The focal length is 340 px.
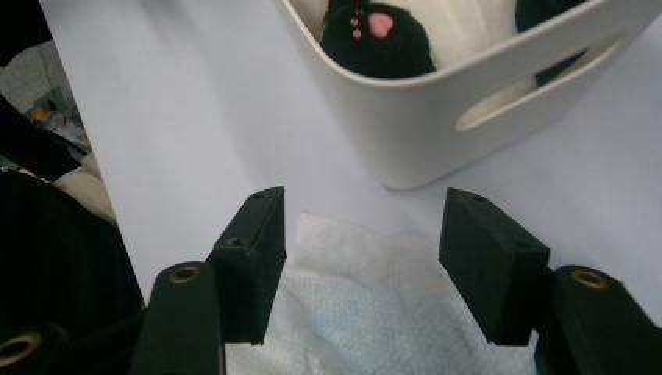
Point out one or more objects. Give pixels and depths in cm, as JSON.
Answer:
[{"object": "tissue", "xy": [367, 313], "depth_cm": 21.6}]

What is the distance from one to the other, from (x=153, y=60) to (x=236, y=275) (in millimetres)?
368

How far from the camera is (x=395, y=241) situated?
0.248 meters

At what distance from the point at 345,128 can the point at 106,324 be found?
0.326 m

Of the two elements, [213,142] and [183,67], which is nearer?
[213,142]

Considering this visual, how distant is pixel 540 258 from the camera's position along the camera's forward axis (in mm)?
68

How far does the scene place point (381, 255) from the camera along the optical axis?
0.814 ft

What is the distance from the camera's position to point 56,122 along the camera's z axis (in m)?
1.114

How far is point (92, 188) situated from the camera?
42.3 cm

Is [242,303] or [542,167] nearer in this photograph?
[242,303]

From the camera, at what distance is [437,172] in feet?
0.763

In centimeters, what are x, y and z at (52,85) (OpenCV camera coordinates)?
(-114.9, -42.9, 139.2)

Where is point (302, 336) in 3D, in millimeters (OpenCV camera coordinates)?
(-17, 90, 206)

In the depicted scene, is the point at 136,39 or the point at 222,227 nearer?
the point at 222,227

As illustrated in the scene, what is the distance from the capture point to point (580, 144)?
0.803 ft

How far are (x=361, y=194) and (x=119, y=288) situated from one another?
0.306 meters

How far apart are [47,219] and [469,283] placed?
1.497 ft

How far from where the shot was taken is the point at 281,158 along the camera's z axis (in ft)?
0.954
